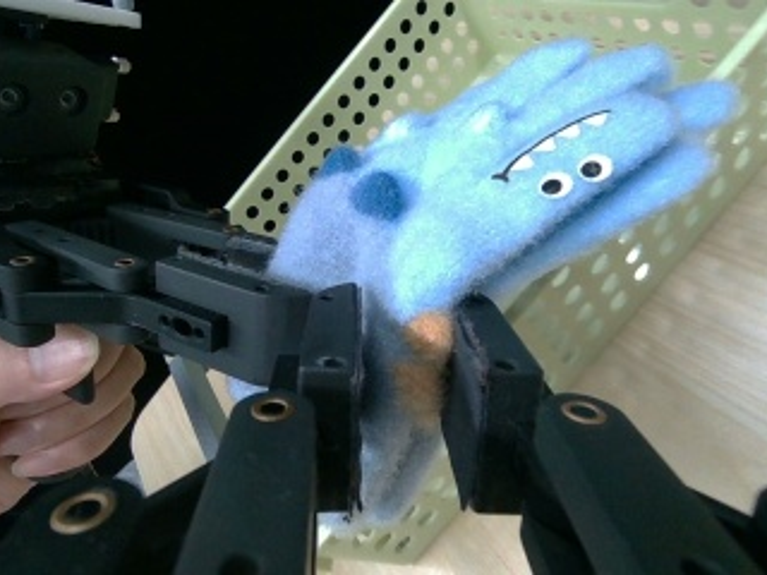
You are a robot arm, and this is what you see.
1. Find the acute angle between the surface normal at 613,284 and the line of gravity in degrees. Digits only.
87
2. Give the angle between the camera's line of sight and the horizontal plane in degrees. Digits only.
44
